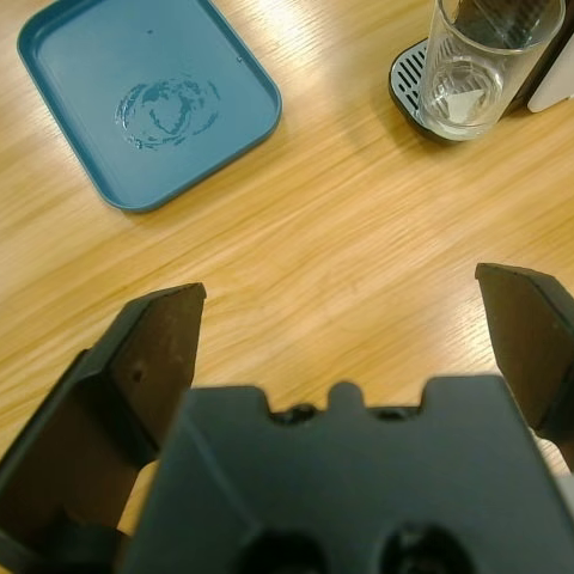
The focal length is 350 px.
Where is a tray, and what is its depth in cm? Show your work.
Pixel: (152, 86)
Opposite edges: (62, 130), (231, 29)
Apparent size = √((231 − 62)² + (130 − 29)²) = 197 px
Real size ≈ 17.1 cm
Distance = focal length × real size / apparent size = 350 × 17.1 / 197 = 30.4 cm
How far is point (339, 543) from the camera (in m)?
0.04
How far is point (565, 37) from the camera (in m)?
0.23
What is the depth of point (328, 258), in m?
0.29
